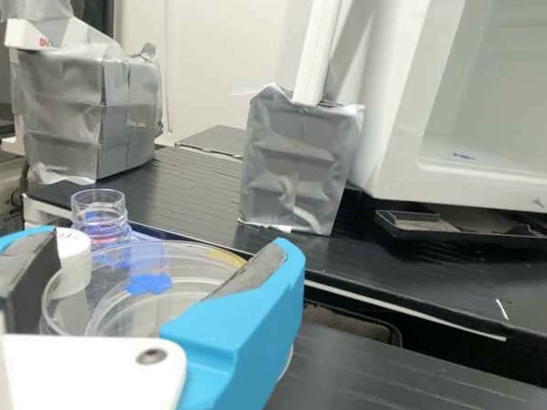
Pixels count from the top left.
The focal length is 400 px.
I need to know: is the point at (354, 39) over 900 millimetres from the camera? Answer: No.
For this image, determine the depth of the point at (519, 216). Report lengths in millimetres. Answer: 445 millimetres.
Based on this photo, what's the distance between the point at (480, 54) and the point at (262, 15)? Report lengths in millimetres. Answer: 661 millimetres.
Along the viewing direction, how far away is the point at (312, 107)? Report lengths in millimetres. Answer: 334 millimetres.
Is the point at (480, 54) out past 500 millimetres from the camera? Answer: Yes.
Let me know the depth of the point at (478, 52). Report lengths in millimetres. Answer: 630 millimetres.
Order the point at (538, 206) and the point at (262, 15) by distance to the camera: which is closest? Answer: The point at (538, 206).
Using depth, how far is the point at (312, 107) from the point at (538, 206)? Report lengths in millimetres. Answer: 279 millimetres.
